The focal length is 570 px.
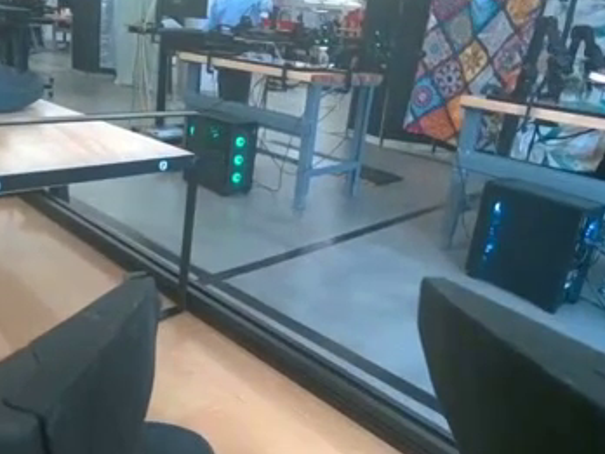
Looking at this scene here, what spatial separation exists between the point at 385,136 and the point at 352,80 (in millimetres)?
2058

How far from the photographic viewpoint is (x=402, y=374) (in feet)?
6.46

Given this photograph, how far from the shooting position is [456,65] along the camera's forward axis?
5.15 metres

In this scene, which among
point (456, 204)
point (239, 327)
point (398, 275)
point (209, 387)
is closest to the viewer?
point (209, 387)

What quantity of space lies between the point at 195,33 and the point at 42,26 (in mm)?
1112

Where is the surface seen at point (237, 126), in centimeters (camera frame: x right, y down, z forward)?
(-39.8, -60.6, 334.0)

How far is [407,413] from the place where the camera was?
0.39 metres

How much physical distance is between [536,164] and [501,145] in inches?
16.04

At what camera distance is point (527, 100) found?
2.99 metres

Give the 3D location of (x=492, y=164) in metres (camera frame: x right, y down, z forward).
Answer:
(0.915, -0.307, 2.853)

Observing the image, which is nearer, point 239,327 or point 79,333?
point 79,333

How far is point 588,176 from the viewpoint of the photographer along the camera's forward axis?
2707 mm

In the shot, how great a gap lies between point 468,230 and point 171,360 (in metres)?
2.96

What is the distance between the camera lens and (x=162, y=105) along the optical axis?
3.54 m

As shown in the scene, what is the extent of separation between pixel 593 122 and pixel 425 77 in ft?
9.75

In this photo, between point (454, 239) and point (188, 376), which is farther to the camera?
point (454, 239)

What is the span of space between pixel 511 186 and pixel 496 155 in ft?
1.03

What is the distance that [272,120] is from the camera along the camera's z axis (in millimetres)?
3394

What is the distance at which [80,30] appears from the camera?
361.6 centimetres

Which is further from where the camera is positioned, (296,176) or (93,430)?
(296,176)

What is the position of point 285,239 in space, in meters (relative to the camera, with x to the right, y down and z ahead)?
(-0.095, 0.062, 2.963)

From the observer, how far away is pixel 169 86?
3.56m

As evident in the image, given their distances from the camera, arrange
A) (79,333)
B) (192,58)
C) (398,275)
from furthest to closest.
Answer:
1. (192,58)
2. (398,275)
3. (79,333)
